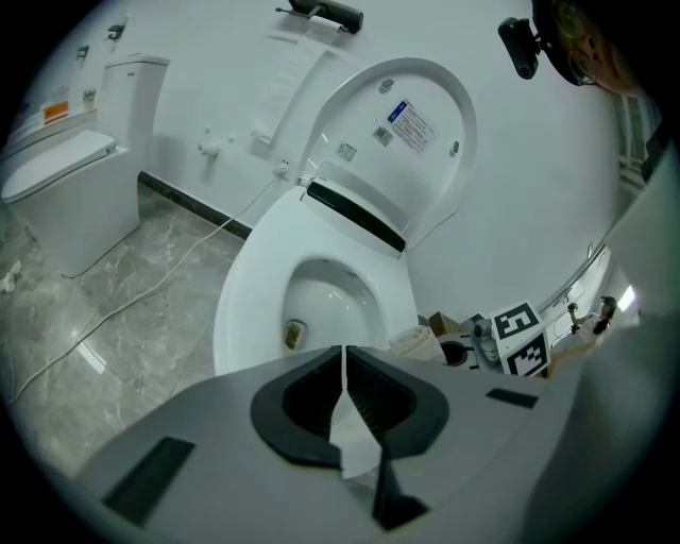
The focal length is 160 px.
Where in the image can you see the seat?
(247,309)

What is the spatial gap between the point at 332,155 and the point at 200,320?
668mm

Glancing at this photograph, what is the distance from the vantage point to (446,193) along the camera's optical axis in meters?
0.40

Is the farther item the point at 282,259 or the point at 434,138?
the point at 434,138

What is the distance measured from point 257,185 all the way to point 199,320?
0.59m

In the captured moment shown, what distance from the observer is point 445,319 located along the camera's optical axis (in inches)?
41.82

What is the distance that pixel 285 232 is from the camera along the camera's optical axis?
29.1 cm

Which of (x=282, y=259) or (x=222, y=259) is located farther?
(x=222, y=259)

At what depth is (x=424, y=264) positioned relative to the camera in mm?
817

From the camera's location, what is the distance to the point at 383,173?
390 millimetres

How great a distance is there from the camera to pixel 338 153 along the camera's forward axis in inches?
13.91

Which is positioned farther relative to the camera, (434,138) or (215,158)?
(215,158)

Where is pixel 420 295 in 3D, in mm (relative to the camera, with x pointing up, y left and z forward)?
(-166, -519, 975)

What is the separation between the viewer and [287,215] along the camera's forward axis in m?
0.31

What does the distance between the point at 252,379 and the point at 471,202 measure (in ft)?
2.92

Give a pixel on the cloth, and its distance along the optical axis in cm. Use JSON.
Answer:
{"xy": [417, 343], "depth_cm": 19.2}

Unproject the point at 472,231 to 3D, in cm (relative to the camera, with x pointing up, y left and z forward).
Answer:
(19.8, -66.1, 66.0)

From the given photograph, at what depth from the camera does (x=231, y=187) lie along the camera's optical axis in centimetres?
61.3

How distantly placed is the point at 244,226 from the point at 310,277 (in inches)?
22.10
